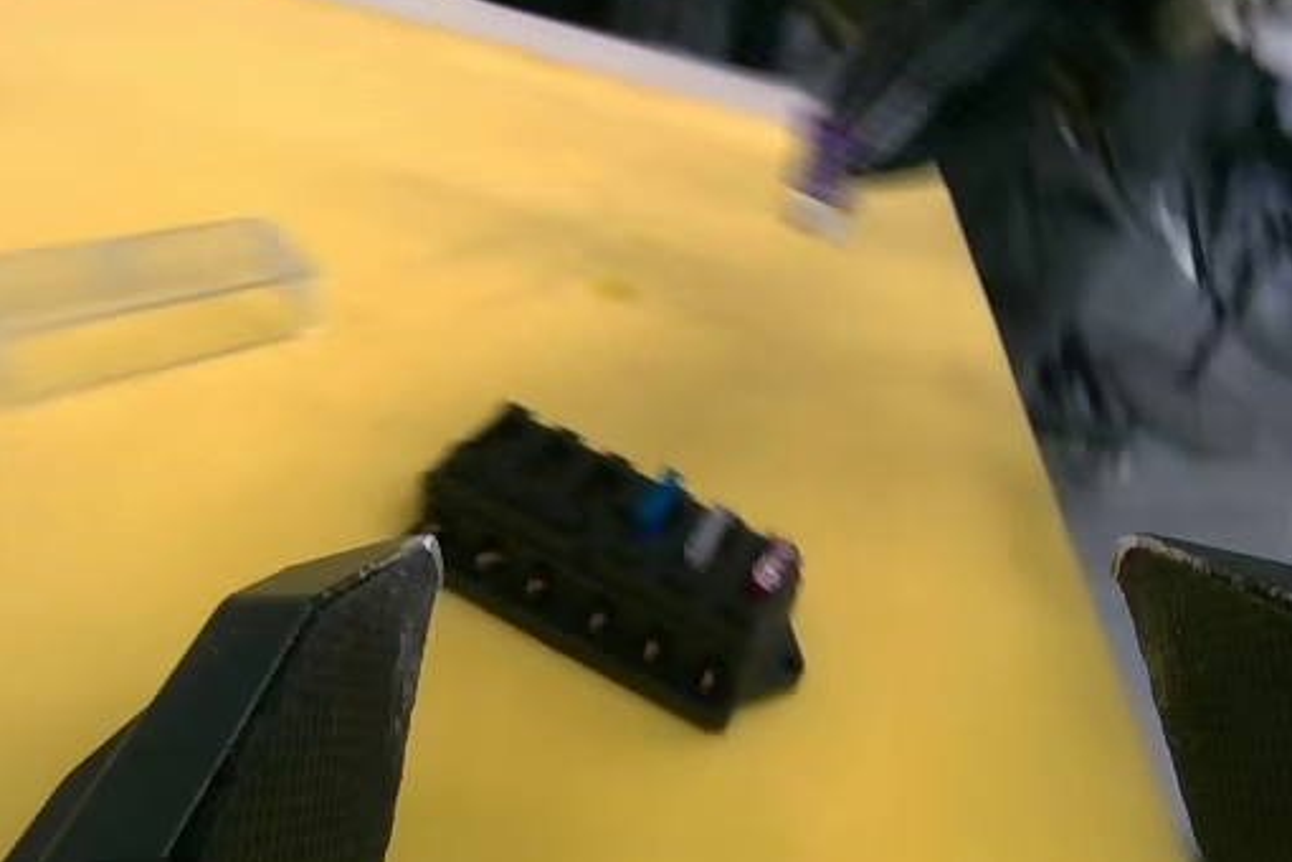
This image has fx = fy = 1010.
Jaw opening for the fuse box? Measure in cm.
Approx. 4.9 centimeters.

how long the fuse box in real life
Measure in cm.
Approx. 9.8 centimeters.

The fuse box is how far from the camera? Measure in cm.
Approx. 22.1 centimeters.

